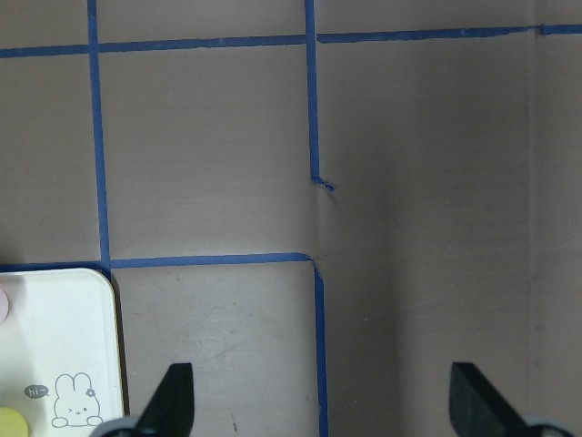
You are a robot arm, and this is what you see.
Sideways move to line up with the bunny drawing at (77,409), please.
Around 0.264 m to the left.

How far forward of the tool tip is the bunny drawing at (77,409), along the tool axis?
0.303 m more.

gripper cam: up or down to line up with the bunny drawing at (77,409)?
Down from the camera's view.

